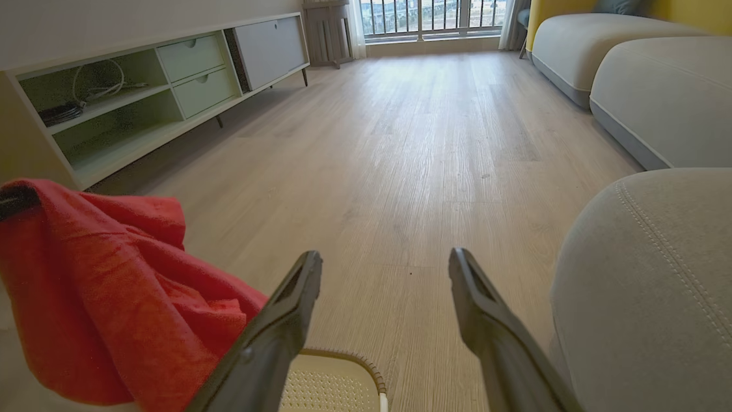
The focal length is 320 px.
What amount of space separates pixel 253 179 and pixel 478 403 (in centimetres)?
110.8

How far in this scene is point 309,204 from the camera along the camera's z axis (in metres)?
1.098

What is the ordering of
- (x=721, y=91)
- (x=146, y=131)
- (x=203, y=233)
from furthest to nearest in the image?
(x=146, y=131), (x=203, y=233), (x=721, y=91)

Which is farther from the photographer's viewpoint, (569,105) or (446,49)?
(446,49)

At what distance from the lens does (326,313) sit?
0.701 meters

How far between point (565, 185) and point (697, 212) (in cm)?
76.4

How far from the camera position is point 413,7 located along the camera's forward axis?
3.358 m

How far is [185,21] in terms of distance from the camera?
178.6 centimetres

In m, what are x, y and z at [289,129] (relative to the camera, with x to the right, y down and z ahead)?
(-0.416, -0.421, 1.786)

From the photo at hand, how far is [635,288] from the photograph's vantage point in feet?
1.015

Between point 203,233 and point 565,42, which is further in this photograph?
point 565,42

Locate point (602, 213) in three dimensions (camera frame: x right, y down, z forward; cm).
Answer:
(30.0, 1.0, 38.9)

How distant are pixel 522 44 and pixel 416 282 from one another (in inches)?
126.07

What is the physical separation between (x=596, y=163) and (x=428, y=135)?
680mm

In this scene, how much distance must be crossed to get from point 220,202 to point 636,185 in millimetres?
1178

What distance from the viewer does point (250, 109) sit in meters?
2.215

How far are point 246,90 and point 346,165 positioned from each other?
93.2 centimetres

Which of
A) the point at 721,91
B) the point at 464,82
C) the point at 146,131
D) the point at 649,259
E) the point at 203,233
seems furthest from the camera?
the point at 464,82

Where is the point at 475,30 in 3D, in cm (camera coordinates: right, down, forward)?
(115.9, -186.3, 332.7)

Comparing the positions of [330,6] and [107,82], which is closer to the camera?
[107,82]

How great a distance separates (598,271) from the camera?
373 mm

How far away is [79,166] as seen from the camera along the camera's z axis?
113.2 centimetres

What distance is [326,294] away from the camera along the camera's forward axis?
2.457 ft
